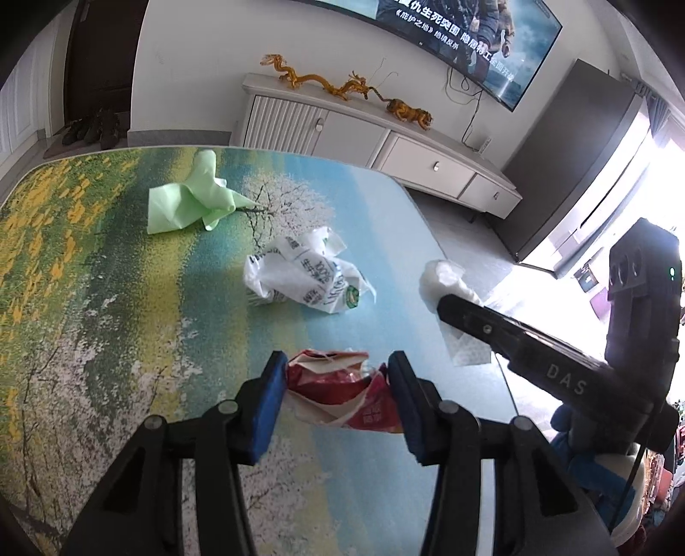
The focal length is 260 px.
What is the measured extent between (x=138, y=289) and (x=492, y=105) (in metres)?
1.86

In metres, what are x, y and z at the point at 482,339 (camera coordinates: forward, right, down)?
(0.131, 0.081, 0.029)

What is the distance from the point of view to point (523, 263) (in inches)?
62.25

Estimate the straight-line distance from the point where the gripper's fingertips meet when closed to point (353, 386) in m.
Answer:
0.03

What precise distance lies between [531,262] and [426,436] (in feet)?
6.99

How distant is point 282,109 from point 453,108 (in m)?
1.02

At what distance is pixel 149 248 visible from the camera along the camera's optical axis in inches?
6.29

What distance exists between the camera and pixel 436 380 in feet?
0.61

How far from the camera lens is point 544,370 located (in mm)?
77

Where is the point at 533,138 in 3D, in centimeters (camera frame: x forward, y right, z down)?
(130.6, 143.6, -110.5)

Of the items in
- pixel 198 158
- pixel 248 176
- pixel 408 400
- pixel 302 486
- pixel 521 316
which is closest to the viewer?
pixel 408 400

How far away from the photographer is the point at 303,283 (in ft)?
0.47

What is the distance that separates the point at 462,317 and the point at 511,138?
2.02 m

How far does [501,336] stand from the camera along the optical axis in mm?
115

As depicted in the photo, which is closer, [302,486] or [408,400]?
[408,400]

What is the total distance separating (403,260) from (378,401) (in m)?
0.18

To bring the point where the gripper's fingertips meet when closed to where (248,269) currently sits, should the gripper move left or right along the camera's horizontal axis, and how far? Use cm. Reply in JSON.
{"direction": "left", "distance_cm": 4.6}

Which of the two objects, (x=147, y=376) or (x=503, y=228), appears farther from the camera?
(x=503, y=228)

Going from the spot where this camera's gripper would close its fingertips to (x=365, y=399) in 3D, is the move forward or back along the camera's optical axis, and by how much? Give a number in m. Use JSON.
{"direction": "back", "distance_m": 0.028}

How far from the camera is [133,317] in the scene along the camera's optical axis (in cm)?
12.8

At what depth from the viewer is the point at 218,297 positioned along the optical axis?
0.532ft

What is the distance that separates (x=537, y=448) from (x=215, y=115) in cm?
140.4

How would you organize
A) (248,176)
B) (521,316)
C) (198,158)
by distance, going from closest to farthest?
(198,158) → (248,176) → (521,316)

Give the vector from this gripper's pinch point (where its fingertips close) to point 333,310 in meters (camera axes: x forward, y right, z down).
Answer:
(0.046, -0.003, -0.020)

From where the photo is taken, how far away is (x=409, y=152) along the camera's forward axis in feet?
3.55

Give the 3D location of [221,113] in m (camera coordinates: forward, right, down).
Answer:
(0.950, -0.552, -0.822)

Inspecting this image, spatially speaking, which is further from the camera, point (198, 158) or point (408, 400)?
point (198, 158)
